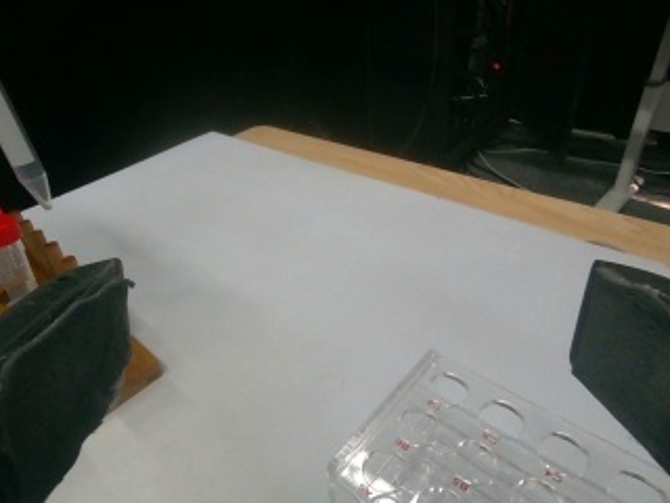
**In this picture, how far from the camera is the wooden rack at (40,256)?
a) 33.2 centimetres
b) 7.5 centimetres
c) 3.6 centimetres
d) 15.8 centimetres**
a)

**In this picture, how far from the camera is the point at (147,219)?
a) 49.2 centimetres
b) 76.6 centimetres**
a)

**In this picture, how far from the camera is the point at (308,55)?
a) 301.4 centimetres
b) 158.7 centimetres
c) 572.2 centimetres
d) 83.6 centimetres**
b)

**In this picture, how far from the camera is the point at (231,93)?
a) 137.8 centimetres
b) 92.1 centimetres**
a)

